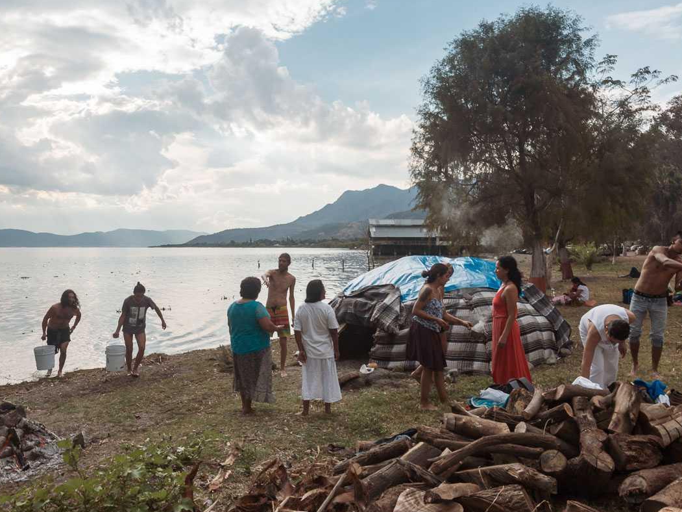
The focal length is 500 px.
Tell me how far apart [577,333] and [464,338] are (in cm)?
460

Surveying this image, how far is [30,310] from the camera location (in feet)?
101

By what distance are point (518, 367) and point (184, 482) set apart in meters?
4.41

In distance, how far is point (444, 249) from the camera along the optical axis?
54013 mm

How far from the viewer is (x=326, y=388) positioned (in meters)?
6.72

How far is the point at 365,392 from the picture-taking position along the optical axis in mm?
8206

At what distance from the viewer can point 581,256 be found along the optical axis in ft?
112

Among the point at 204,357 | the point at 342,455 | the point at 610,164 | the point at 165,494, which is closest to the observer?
the point at 165,494

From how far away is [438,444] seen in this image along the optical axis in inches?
164

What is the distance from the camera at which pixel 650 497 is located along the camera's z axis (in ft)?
11.2

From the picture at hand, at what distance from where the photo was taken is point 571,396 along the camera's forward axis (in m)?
4.50

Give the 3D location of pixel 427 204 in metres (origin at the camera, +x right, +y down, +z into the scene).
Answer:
(3.86, -2.27, 22.47)

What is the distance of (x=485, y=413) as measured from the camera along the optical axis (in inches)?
179

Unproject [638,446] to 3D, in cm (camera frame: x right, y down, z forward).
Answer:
(224, 143, 377)

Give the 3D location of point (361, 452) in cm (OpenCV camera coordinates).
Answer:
(20, 184, 472)

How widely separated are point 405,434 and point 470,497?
146 centimetres

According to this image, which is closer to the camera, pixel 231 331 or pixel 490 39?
pixel 231 331

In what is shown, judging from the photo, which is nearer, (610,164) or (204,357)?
(204,357)

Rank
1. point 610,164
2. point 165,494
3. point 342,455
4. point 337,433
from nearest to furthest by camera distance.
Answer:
point 165,494, point 342,455, point 337,433, point 610,164

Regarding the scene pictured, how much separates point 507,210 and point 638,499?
18.9 metres

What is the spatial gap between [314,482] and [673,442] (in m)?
2.83

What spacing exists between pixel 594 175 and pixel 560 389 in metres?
17.5
